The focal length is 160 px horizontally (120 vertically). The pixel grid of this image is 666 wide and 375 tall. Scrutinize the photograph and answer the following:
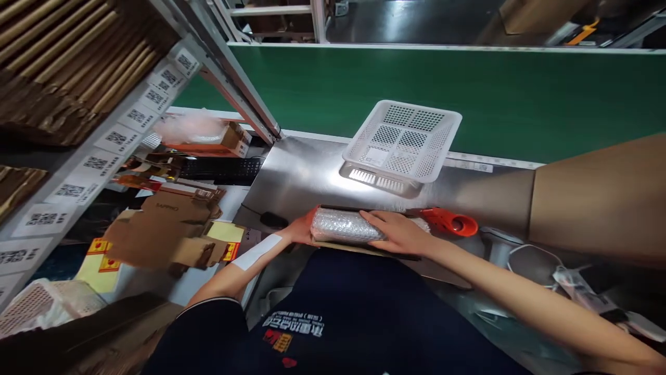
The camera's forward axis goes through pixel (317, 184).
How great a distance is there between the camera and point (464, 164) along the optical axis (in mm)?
628

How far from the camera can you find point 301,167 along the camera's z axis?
0.77 metres

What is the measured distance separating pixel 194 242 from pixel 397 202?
753 mm

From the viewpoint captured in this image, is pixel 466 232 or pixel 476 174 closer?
pixel 466 232

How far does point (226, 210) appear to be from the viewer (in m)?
0.76

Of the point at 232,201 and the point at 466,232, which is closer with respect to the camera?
the point at 466,232

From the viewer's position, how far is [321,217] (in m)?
0.39

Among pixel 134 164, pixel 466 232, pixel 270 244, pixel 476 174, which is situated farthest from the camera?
pixel 134 164

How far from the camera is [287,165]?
2.483 feet

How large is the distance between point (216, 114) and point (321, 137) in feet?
1.39

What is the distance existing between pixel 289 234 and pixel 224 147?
0.56m

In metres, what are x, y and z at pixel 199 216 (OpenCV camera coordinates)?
(-0.473, 0.171, 0.659)

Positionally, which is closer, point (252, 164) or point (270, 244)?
point (270, 244)

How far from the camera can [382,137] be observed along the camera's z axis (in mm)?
709

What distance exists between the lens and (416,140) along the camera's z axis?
26.85 inches

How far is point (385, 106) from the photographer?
67.7cm

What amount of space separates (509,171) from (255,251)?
37.03 inches

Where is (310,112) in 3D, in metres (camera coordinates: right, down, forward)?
(-0.062, -0.891, 1.542)

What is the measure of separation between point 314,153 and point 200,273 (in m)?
0.82

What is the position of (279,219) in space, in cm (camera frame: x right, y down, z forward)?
(-14.1, 17.3, 60.9)

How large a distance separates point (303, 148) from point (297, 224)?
476 mm

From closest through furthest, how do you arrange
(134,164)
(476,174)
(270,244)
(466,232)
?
(270,244) → (466,232) → (476,174) → (134,164)

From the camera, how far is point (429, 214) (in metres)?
0.54
